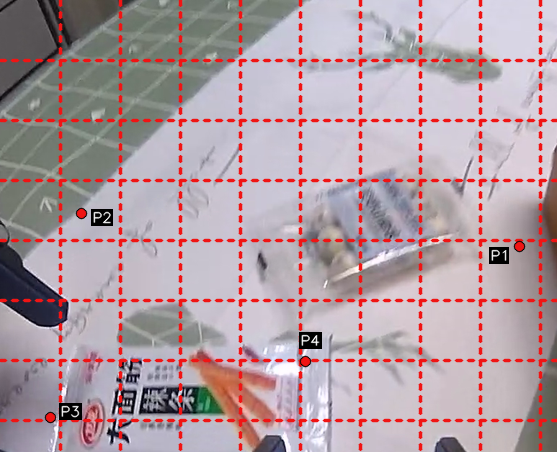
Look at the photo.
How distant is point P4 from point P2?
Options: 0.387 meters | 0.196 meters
0.196 meters

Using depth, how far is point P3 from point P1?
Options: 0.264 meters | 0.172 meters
0.264 meters

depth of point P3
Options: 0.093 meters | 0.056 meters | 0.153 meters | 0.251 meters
0.251 meters

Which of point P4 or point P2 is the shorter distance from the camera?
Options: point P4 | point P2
point P4

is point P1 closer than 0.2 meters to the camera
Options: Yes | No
No

